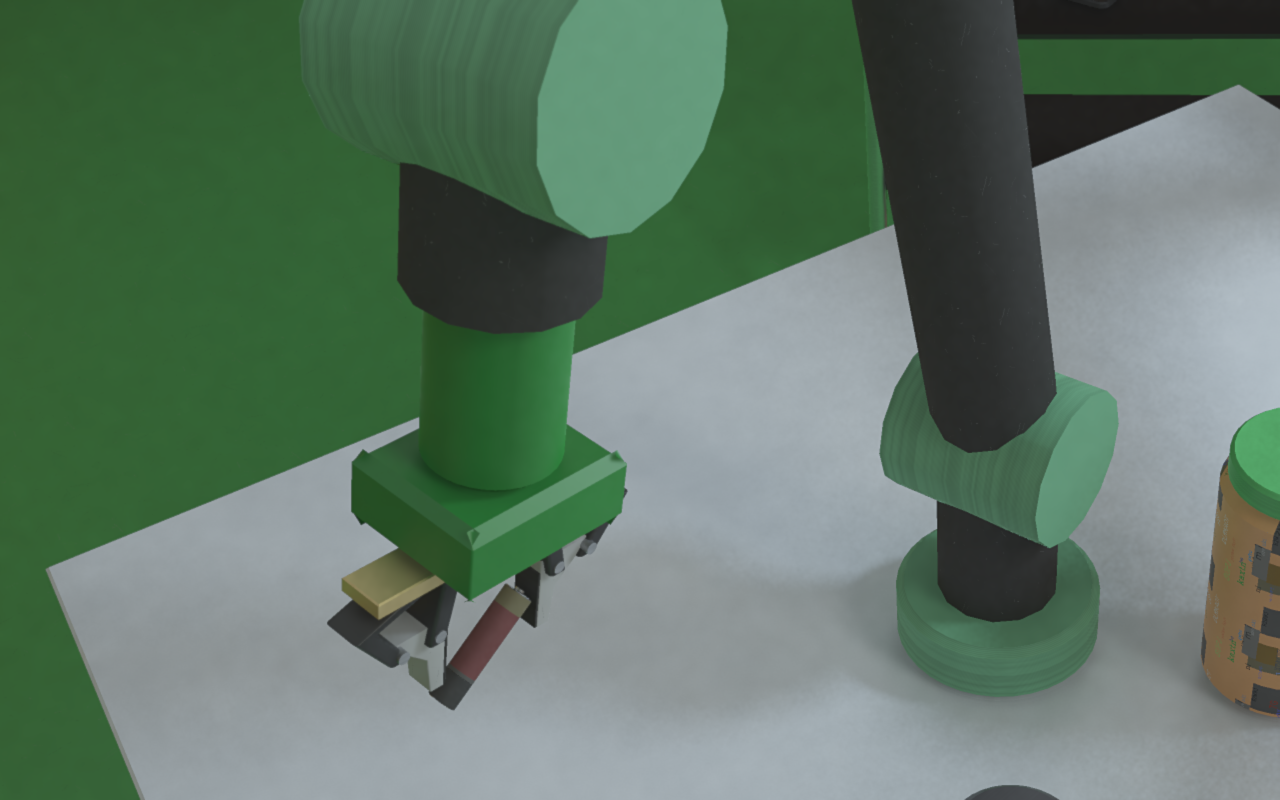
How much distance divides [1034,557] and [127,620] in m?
0.496

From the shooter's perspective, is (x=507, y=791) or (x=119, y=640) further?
(x=119, y=640)

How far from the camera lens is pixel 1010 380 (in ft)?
2.802

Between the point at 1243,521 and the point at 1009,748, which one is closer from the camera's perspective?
the point at 1243,521

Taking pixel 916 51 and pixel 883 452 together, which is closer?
pixel 916 51

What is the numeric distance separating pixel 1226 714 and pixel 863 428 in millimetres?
280

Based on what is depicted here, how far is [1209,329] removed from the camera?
1.175m

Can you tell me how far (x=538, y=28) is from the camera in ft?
1.541

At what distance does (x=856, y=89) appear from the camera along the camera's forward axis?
3196 millimetres

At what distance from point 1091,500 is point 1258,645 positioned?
101mm

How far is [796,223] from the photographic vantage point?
2.924m

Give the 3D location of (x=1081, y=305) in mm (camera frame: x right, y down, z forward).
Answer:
(272, -58, 1206)

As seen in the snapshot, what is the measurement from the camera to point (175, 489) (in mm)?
2607

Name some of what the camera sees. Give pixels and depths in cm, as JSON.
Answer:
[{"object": "battery", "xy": [481, 645], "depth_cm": 63.9}]

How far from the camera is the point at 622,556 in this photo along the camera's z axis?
108.0 cm

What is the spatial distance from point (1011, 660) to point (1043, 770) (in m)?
0.054

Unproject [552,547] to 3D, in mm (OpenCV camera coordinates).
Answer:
(-27, 45, 596)

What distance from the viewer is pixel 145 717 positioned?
1.025 metres
